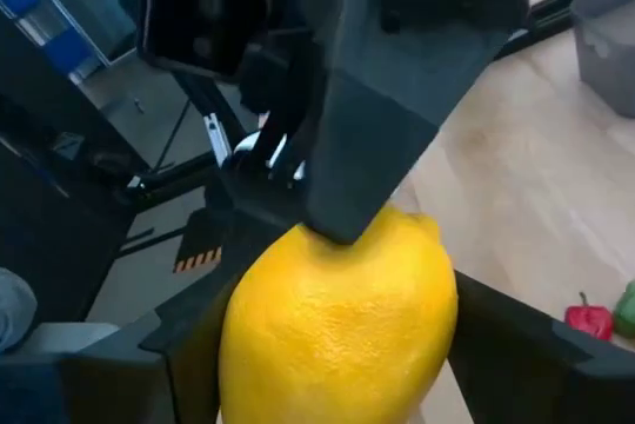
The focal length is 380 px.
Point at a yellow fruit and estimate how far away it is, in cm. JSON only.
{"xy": [338, 331], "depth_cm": 7.6}
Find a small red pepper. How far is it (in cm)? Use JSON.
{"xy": [589, 318], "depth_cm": 24.5}
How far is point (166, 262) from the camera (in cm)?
227.1
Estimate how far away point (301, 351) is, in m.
0.07
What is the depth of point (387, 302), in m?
0.08
